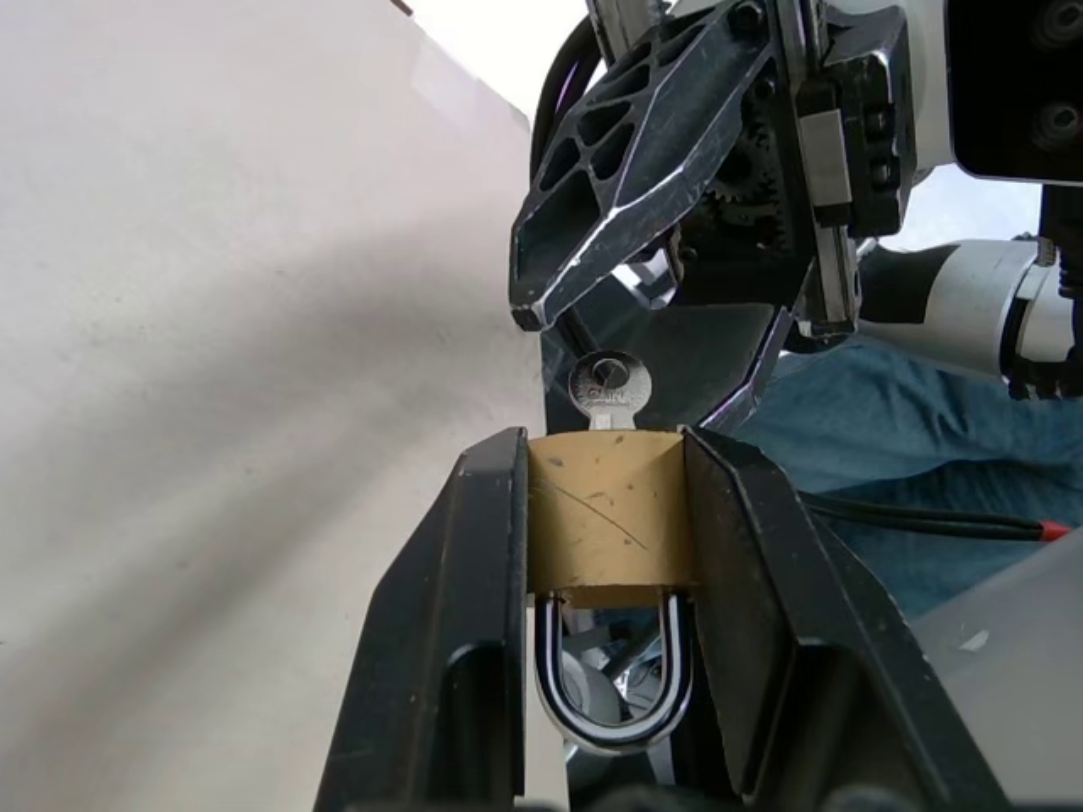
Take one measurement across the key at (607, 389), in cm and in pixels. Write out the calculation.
Actual size ~ 1.4 cm
Endpoints: (571, 389), (650, 389)
Apparent size = 650 - 571 = 79 px
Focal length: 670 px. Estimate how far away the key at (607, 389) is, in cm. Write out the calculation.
Depth = focal length * actual size / apparent size = 670 * 1.4 / 79 = 11.9 cm
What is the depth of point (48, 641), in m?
0.160
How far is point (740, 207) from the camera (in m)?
0.149
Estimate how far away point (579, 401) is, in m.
0.119
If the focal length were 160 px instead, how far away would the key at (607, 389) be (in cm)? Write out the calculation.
Depth = focal length * actual size / apparent size = 160 * 1.4 / 79 = 2.8 cm
